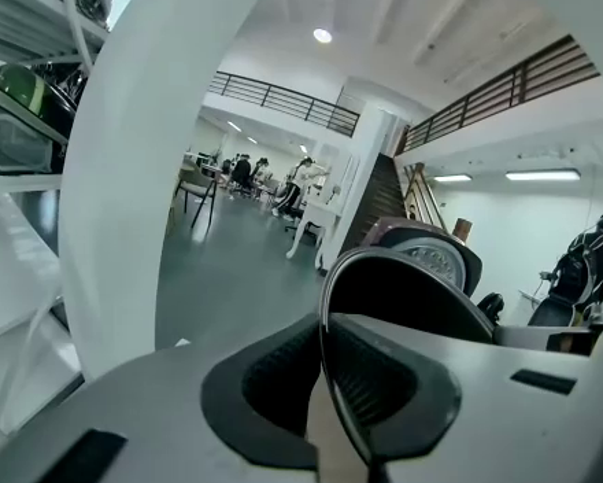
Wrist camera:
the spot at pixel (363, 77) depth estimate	4.58 meters
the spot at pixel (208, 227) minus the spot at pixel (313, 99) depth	-2.21 meters
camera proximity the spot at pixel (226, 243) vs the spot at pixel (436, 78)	The spot at pixel (226, 243)
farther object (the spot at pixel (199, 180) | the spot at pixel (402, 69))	The spot at pixel (402, 69)
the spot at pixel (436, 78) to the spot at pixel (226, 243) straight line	6.96 meters
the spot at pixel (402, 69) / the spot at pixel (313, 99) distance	2.78 meters
